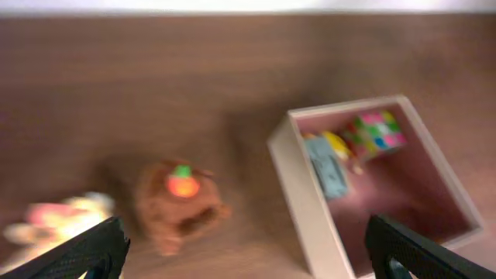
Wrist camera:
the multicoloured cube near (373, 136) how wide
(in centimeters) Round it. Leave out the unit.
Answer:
8
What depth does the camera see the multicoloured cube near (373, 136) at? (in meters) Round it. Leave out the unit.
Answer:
0.36
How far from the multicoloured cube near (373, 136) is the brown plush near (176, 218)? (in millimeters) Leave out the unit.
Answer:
286
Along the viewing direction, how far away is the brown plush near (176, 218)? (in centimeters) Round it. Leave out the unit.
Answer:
22
